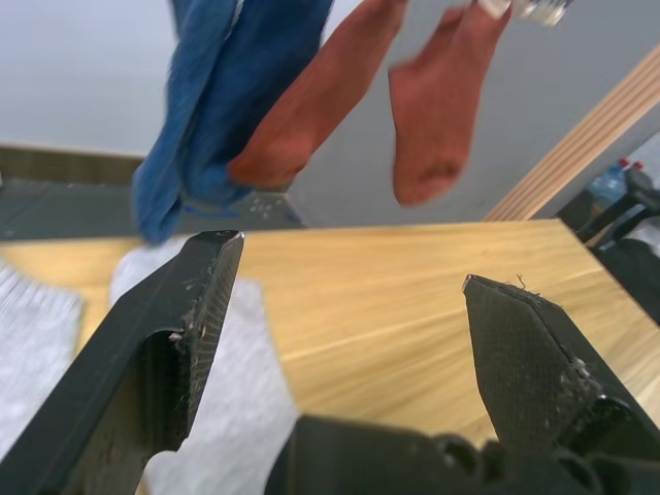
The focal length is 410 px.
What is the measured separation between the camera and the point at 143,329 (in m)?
0.061

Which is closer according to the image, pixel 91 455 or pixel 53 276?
pixel 91 455

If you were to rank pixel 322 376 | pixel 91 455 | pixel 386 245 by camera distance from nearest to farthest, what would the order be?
pixel 91 455, pixel 322 376, pixel 386 245

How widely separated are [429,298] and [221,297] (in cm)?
30.3

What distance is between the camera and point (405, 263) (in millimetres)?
384

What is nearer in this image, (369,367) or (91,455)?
(91,455)

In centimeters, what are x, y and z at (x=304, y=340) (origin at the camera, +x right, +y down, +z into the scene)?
(-1.4, 6.3, 28.8)

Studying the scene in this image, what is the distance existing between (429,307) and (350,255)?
8.3 centimetres

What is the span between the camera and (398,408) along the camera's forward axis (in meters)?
0.275

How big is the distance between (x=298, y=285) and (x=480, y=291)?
0.755 ft

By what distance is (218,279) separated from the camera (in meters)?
0.079

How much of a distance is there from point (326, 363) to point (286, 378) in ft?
0.106

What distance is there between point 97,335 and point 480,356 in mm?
81

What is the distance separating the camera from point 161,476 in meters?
0.196

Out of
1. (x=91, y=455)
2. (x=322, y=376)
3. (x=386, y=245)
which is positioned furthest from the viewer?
(x=386, y=245)

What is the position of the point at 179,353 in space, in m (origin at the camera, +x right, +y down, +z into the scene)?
(-0.022, 0.016, 0.063)

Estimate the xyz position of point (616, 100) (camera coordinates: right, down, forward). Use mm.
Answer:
(569, -295, 777)

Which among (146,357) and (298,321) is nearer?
(146,357)

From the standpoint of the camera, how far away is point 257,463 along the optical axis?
0.214 m

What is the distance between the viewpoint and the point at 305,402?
0.255 meters

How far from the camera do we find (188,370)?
65mm

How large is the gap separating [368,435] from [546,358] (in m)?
0.041

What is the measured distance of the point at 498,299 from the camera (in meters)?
0.089
